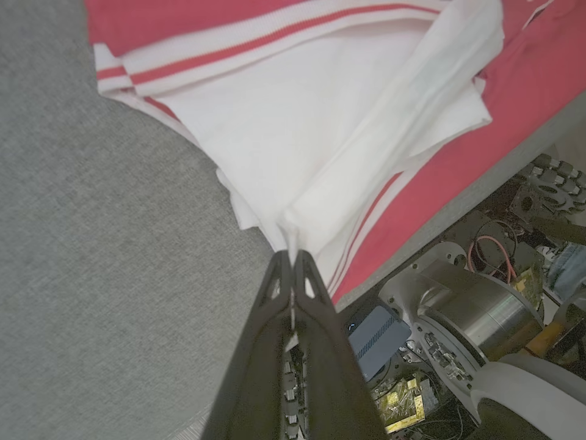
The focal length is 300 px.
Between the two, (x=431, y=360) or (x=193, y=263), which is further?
(x=431, y=360)

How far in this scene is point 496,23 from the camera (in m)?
0.121

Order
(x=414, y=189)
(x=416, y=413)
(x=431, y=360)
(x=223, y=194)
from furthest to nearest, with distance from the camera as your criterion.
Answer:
(x=416, y=413) > (x=431, y=360) > (x=414, y=189) > (x=223, y=194)

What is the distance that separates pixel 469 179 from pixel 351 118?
0.112 meters

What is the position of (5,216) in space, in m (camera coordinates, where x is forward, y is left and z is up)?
(0.126, 0.126, 0.002)

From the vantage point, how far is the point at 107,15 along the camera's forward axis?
12.0cm

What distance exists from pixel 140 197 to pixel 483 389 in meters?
0.323

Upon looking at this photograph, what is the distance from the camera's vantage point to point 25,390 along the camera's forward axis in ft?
0.477

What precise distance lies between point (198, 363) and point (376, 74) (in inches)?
7.20

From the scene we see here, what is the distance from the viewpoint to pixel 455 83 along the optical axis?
4.98 inches

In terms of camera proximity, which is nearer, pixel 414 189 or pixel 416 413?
pixel 414 189

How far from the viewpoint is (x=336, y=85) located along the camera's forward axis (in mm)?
137

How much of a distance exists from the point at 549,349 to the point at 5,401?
459 mm

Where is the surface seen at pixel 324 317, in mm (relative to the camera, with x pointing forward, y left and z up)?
(77, -8, -25)

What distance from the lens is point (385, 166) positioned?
12.6cm

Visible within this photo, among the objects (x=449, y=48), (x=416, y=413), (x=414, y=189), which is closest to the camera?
(x=449, y=48)

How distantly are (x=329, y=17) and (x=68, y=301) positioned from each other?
0.592 ft

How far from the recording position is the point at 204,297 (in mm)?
163

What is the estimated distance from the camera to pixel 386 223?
7.31 inches

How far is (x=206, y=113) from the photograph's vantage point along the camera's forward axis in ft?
0.433

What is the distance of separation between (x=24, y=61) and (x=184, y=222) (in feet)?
0.299

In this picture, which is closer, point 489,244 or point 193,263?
point 193,263

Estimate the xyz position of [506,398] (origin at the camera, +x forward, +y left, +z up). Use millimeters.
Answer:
(236, -178, -149)
